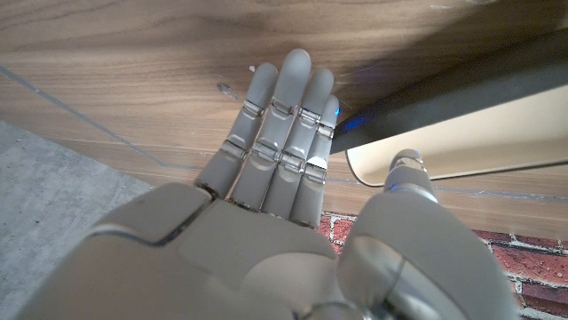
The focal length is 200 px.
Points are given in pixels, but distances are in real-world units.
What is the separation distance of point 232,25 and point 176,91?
0.108 meters

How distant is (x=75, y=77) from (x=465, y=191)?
533 millimetres

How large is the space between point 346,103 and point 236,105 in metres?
0.113

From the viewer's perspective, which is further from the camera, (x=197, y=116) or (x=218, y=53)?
(x=197, y=116)

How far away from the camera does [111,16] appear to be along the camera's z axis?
0.467 ft

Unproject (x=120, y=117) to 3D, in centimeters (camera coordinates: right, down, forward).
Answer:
(-23.5, -6.4, 27.7)

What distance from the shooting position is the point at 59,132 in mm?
370

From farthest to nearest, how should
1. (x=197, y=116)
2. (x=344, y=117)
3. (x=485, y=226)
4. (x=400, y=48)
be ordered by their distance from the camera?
(x=485, y=226), (x=197, y=116), (x=344, y=117), (x=400, y=48)

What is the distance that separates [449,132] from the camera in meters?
0.166

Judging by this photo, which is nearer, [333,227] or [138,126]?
[138,126]

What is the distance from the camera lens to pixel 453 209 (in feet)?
1.311

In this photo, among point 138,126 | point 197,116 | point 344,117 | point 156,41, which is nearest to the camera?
point 156,41

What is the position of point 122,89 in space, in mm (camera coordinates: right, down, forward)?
(-183, -79, 218)

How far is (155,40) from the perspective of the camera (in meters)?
0.154

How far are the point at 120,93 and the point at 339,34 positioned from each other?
24.6 cm

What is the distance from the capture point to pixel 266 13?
12.4cm

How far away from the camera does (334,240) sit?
57.4 cm

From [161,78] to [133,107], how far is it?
91mm

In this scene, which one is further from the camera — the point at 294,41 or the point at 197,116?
the point at 197,116

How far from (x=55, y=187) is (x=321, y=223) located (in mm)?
647

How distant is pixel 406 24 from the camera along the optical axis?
4.60 inches

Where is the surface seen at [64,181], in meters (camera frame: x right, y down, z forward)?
(-0.510, 0.031, 0.450)

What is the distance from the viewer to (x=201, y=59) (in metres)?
0.164
